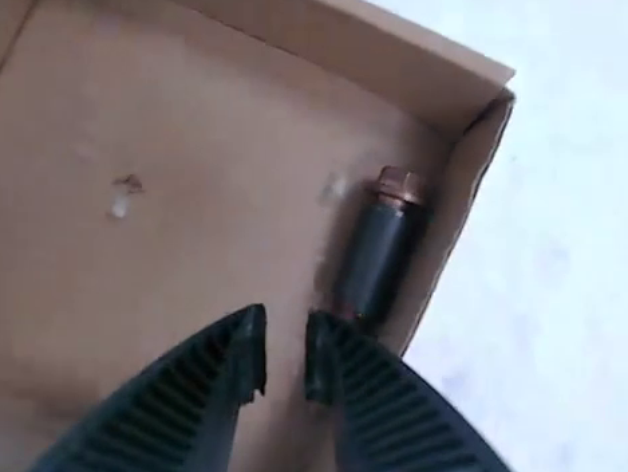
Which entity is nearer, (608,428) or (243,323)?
(243,323)

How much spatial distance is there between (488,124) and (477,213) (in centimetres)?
3.3

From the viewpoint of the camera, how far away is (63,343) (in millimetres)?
197

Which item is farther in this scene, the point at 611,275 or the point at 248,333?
the point at 611,275

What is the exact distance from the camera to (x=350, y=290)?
19.3 cm

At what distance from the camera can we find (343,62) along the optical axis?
0.20 meters

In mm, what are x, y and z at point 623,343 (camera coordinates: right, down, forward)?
(102, 35, 202)

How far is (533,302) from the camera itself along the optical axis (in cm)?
20.2

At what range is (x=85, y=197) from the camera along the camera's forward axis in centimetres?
20.1

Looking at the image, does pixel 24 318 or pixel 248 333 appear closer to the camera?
pixel 248 333

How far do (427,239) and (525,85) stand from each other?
0.214ft

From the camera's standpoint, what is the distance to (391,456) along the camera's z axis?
0.290 feet

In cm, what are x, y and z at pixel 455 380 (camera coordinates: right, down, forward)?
(4.6, 4.7, 19.9)

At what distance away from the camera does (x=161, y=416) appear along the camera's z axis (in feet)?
0.31

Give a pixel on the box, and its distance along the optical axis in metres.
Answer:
[267, 4], 0.185 metres

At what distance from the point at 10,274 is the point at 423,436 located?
0.524 feet

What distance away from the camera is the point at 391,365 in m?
0.11

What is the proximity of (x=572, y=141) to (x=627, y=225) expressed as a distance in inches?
1.32
